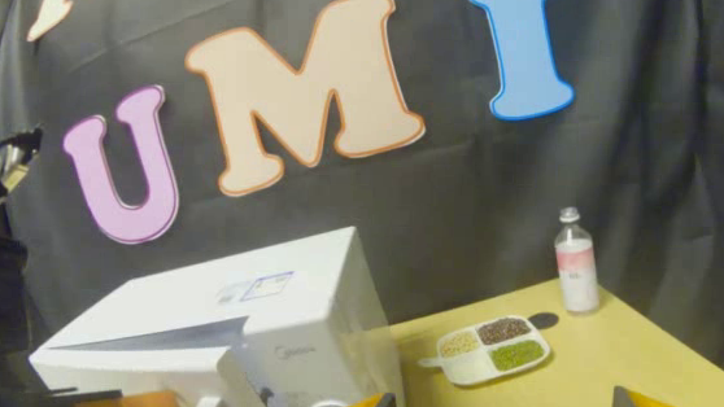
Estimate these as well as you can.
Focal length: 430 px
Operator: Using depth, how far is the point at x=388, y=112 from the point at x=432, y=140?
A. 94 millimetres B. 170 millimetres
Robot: A. 94 millimetres
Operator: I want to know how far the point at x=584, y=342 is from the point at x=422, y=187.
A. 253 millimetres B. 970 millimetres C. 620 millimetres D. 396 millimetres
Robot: D. 396 millimetres
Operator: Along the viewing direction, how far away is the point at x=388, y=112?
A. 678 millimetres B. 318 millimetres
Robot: A. 678 millimetres
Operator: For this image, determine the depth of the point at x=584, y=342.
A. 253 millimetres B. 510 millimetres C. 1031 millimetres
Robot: B. 510 millimetres
